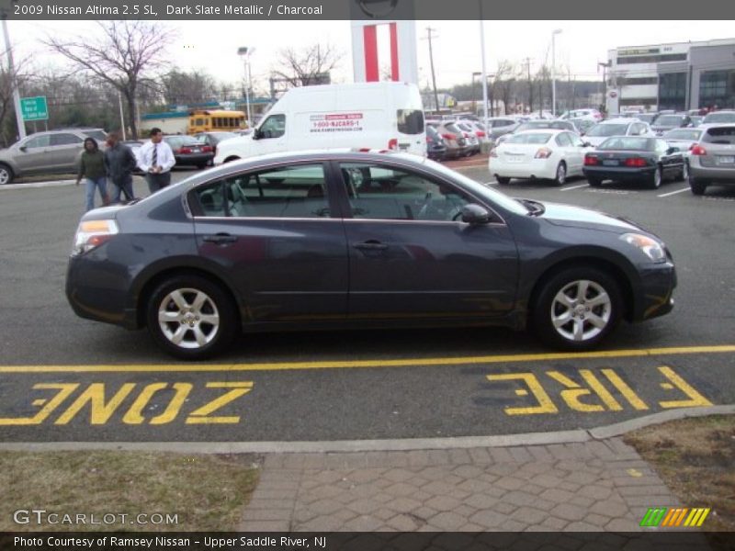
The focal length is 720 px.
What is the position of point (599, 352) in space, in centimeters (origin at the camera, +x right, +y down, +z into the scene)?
(183, 60, 565)

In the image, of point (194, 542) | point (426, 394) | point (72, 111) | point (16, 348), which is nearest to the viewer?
point (194, 542)

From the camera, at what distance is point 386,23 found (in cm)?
2297

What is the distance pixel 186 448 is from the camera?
13.2 ft

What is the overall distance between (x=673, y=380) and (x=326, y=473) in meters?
2.73

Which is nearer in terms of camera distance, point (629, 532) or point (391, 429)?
point (629, 532)

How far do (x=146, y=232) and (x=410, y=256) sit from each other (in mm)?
2037

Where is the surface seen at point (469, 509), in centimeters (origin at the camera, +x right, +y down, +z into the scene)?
(47, 108, 332)

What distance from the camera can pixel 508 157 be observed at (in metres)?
18.7

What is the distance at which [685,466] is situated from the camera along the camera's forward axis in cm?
369

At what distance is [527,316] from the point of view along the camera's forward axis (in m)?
5.62

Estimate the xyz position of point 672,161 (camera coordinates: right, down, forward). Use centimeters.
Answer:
(811, -303, 1902)

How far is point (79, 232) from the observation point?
5695mm

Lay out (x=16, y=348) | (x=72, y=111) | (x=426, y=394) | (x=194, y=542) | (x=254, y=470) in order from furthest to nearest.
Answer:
(x=72, y=111) > (x=16, y=348) > (x=426, y=394) > (x=254, y=470) > (x=194, y=542)

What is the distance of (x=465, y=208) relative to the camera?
5480mm

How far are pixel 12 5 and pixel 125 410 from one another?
26975 mm

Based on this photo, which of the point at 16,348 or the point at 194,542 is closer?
the point at 194,542

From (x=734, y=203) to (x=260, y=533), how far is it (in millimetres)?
14541

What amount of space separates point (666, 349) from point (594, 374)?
90 centimetres

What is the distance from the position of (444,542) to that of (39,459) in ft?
7.46

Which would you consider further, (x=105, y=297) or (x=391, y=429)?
(x=105, y=297)

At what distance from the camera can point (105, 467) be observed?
149 inches

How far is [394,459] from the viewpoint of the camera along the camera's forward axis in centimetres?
388
